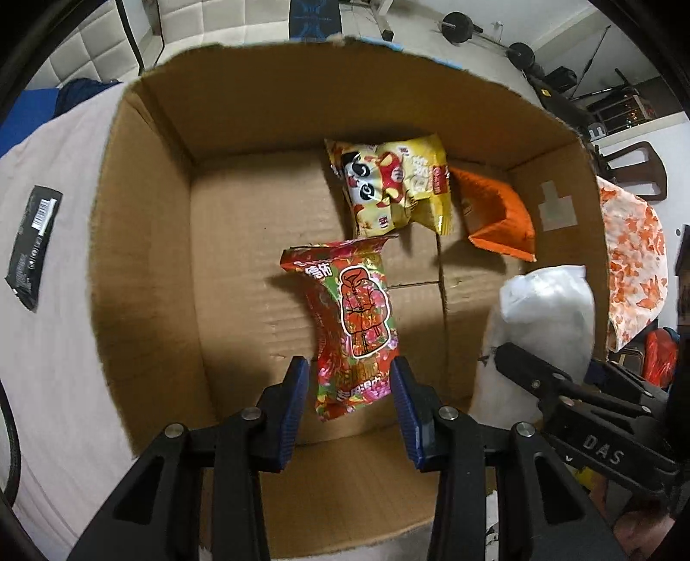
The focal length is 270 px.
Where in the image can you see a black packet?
(35, 246)

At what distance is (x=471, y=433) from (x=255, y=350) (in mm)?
159

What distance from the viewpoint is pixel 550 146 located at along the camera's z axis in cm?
17.2

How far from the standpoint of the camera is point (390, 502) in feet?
0.407

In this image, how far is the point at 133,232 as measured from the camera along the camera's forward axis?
0.308ft

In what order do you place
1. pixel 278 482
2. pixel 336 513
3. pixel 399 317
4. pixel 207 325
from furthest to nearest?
1. pixel 399 317
2. pixel 207 325
3. pixel 278 482
4. pixel 336 513

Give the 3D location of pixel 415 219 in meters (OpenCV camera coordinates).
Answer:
(0.052, -0.056, 0.192)

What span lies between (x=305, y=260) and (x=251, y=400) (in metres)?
0.115

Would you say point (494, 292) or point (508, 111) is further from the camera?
point (494, 292)

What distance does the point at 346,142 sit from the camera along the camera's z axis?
0.183 m

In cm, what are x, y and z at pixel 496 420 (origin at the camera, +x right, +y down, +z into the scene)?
(9.8, 8.4, 13.9)

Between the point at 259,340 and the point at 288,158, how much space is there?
142 millimetres

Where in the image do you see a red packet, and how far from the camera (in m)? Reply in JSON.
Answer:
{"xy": [354, 319], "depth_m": 0.165}

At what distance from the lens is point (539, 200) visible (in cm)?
21.3

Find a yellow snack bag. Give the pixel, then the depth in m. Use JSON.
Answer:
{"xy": [388, 186], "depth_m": 0.172}

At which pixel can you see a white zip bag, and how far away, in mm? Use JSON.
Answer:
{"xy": [544, 319], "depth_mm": 115}

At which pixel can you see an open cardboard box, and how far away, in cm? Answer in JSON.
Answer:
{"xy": [142, 268], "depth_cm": 10.4}

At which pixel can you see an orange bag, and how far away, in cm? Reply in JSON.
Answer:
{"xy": [496, 212], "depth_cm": 18.4}

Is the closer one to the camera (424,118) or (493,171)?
(424,118)

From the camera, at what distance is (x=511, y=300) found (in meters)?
0.120

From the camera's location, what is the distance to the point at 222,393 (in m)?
0.177

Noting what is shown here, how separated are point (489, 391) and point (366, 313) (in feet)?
0.320

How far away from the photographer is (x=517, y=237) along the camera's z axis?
18.6cm
